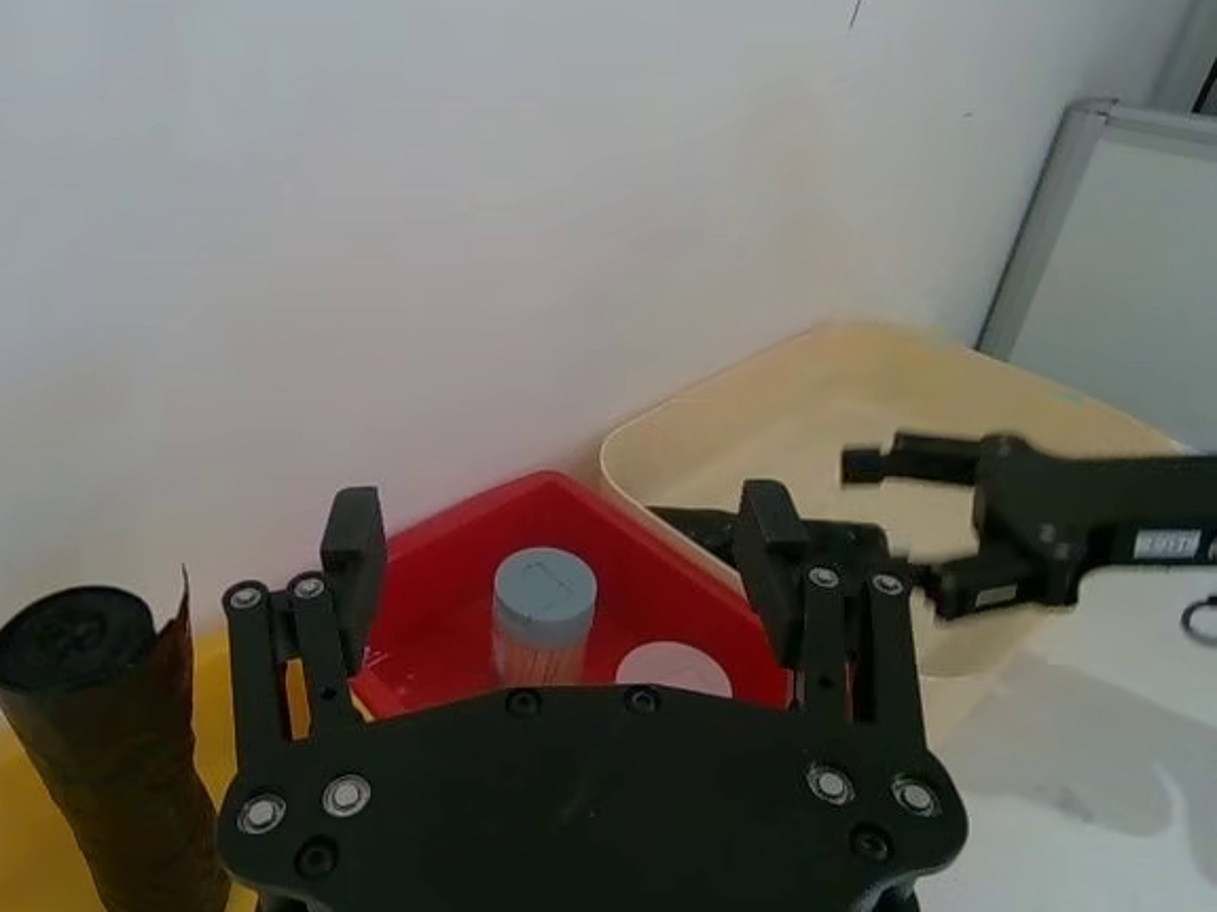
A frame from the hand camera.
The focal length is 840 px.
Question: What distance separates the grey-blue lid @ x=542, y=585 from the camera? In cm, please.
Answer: 41.4

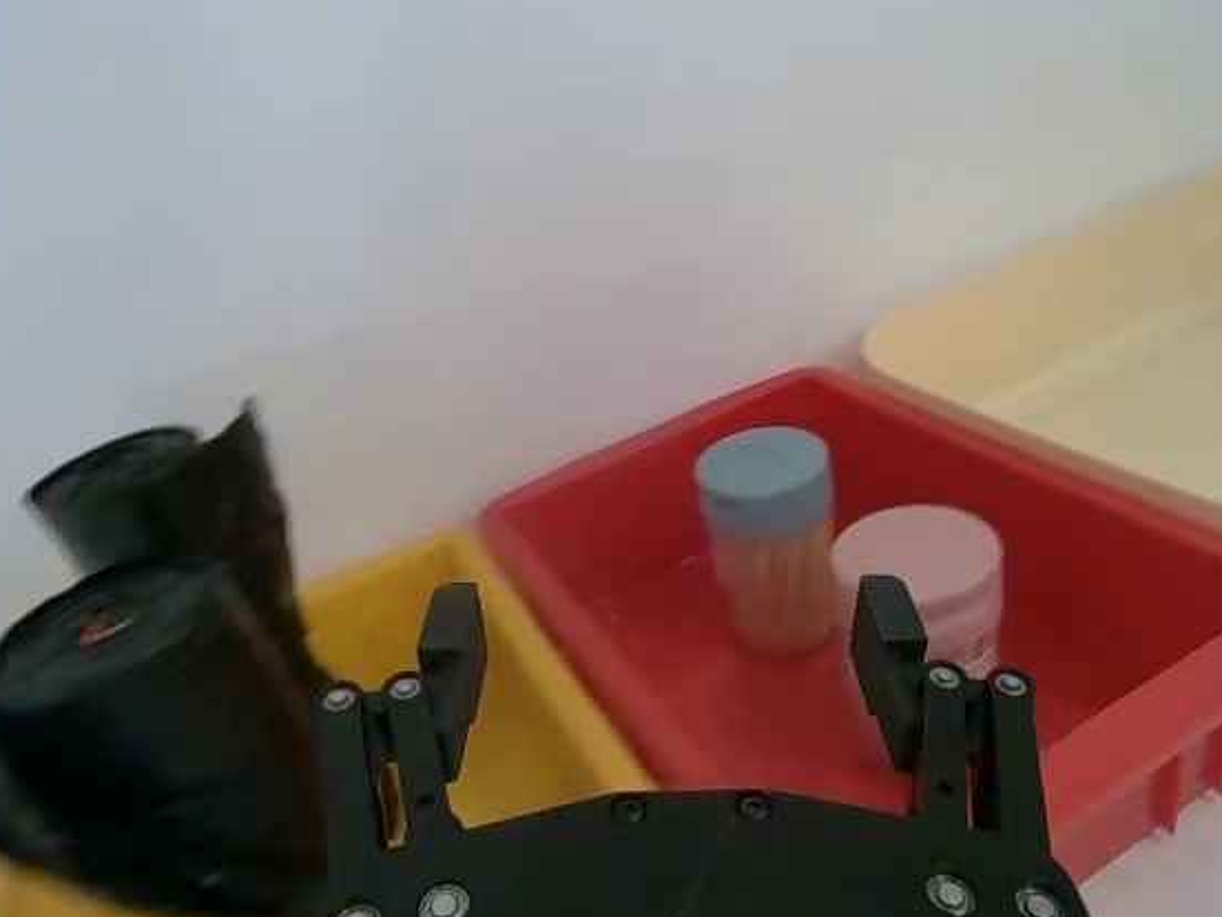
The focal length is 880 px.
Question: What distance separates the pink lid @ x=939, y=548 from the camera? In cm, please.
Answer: 28.5

